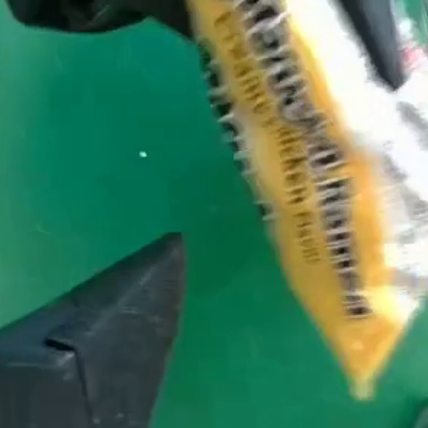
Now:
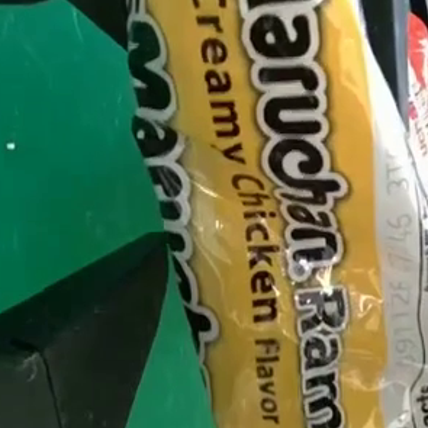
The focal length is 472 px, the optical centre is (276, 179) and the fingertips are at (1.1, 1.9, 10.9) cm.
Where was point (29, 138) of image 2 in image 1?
[156, 147]
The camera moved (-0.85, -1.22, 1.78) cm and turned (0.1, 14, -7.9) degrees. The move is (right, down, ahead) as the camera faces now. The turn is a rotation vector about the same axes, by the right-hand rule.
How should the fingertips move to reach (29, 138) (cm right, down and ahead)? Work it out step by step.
In image 1: (156, 147)
Lens distortion: small
Corrected for the turn = (156, 147) rotated by (-0.1, -14, 7.9) degrees = (29, 118)
Shift in y = 118 - 138 = -20 px
Pixels from centre = 118 - 179 = -61 px
Depth = (focal length · move down - pixels from centre · move ahead) / shift = (472 · (-1.22) - (-61) · 1.78) / (-20) = (-575.84 - (-108.58)) / (-20) = -467.26 / (-20) = 23.4 cm
Right of the camera = (x - centre x) · depth / focal length = (29 - 276) · 23.4 / 472 = -12.2 cm
Down from the camera = (y - centre y) · depth / focal length = (138 - 179) · 23.4 / 472 = -2.0 cm
From the fingertips = (right, down, depth) - fingertips = (-12.2, -2.0, 23.4) - (1.1, 1.9, 10.9) = (-13.3, -3.9, 12.5) cm
Between the fingers? no
